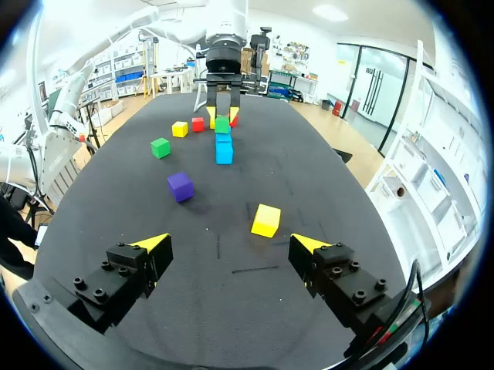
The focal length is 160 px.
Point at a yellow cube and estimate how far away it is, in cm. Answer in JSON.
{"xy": [266, 220], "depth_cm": 19.4}
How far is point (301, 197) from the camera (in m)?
0.271
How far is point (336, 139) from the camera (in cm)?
236.7
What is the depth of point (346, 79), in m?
3.165
